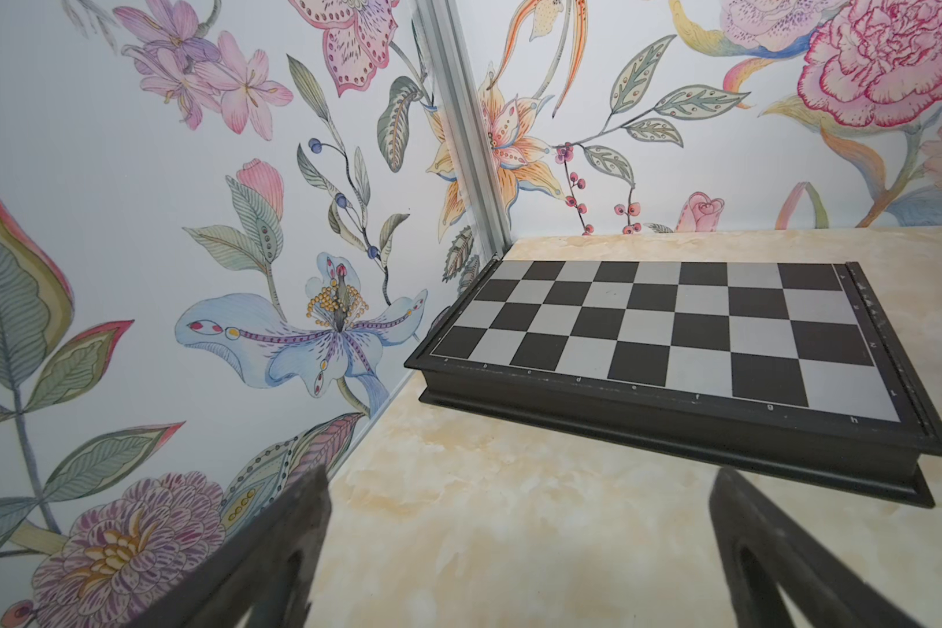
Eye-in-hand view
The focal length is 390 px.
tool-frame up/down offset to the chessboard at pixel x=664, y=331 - down 7.1 cm
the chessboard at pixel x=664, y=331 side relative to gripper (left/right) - right
